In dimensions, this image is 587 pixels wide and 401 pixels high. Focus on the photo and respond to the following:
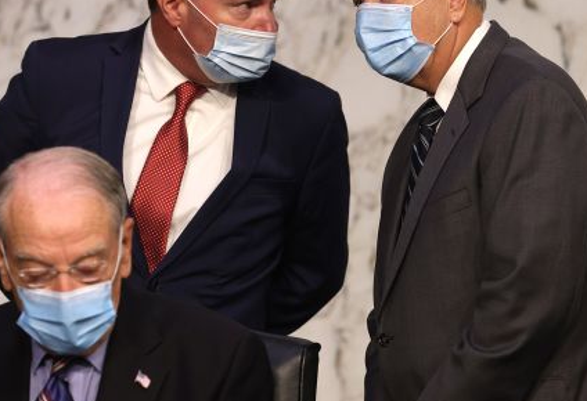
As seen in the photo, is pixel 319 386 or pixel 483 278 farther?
pixel 319 386

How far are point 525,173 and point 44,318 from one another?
88 cm

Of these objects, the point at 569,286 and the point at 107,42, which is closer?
the point at 569,286

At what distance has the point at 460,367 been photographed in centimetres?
617

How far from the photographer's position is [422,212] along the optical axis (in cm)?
645

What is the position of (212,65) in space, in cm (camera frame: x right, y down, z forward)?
(-17, -28, 744)

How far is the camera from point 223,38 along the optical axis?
24.4 feet

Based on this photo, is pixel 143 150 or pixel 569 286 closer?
pixel 569 286

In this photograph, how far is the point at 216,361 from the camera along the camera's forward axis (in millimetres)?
6176

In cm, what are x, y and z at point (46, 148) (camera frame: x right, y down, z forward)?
(-48, -10, 688)

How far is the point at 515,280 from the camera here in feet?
20.1

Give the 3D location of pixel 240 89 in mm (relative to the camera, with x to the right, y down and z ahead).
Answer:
(-116, -242, 7676)

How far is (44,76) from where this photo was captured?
7705 mm

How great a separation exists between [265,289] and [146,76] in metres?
0.53

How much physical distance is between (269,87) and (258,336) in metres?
1.48

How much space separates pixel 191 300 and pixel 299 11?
2.85m

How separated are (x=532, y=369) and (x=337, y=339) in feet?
12.8

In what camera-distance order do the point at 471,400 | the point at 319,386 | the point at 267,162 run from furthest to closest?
1. the point at 319,386
2. the point at 267,162
3. the point at 471,400

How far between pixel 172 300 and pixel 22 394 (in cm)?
36

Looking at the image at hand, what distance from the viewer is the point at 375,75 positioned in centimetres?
1009

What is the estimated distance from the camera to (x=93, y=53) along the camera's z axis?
7.74 m

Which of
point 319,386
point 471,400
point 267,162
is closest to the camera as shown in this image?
point 471,400

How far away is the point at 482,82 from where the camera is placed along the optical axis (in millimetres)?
6474
